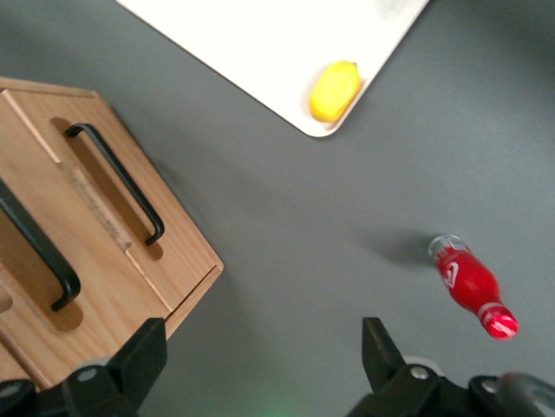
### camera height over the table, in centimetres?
49.2 cm

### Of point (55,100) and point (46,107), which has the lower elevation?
Point (55,100)

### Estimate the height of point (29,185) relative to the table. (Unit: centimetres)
21.9 cm

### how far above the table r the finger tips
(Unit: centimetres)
36.1 cm

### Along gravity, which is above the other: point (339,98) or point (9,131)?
Point (9,131)

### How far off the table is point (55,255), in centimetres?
27.7 cm

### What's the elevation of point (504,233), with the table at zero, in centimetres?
0.0 cm

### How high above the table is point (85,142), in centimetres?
11.3 cm

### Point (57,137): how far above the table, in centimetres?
14.8 cm

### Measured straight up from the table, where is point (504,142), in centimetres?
0.0 cm

